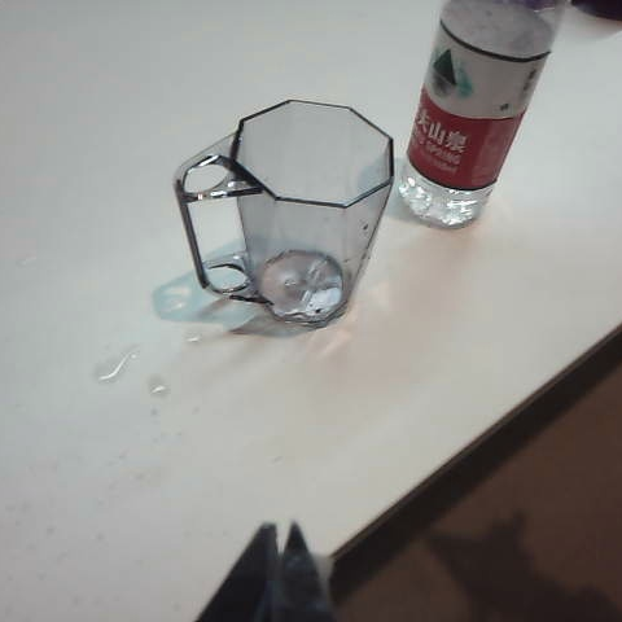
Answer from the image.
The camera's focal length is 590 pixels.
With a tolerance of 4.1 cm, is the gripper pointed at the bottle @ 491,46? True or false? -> False
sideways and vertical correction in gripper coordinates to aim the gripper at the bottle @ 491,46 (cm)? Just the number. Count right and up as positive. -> (8.5, 5.2)
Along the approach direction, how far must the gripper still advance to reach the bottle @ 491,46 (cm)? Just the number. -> 26.7
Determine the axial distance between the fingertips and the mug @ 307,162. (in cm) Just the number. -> 26.0
